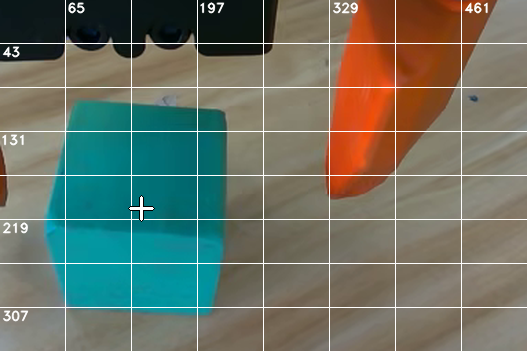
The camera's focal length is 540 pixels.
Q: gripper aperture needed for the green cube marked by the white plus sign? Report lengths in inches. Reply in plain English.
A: 1.5 in wide.
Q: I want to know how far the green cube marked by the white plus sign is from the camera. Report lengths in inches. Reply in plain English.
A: Approximately 4.8 in.
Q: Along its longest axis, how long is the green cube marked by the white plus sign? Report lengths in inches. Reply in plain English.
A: I'd put the green cube marked by the white plus sign at 2.2 in.
